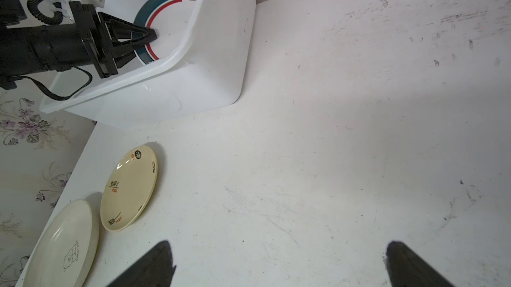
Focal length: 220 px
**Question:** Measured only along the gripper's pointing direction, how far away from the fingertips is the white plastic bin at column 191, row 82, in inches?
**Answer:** About 10.2in, forward only.

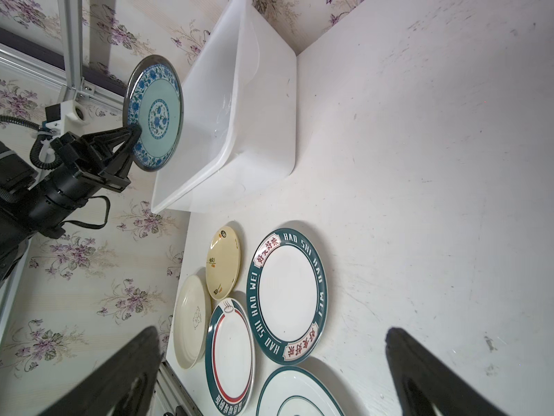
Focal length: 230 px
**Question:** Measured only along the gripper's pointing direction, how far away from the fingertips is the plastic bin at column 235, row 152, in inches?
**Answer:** About 10.0in, forward only.

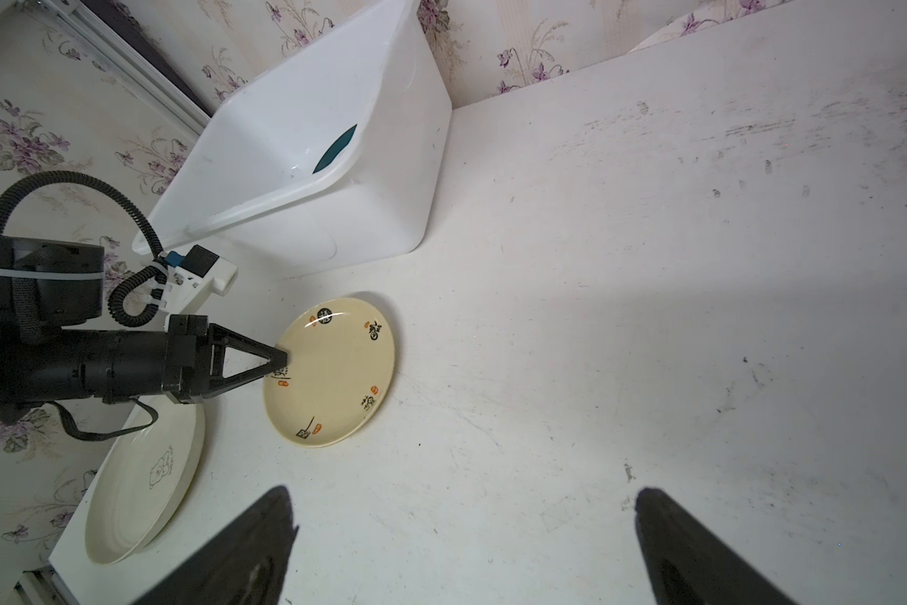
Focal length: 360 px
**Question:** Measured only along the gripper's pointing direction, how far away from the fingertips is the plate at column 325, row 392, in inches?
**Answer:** About 9.8in, forward only.

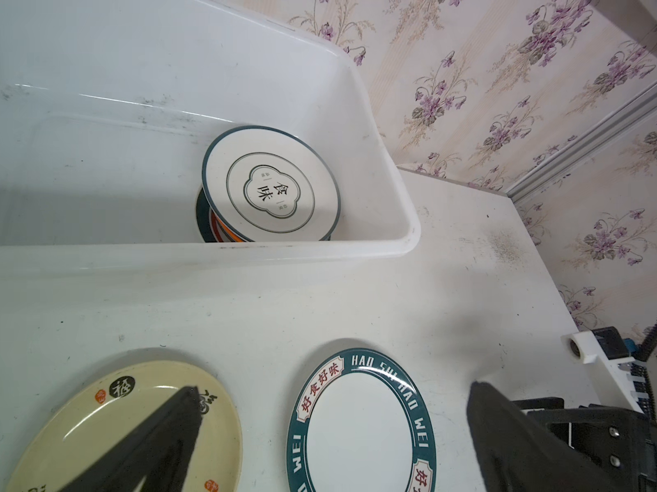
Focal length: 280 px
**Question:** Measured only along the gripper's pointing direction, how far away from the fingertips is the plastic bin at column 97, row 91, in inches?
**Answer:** About 12.7in, forward only.

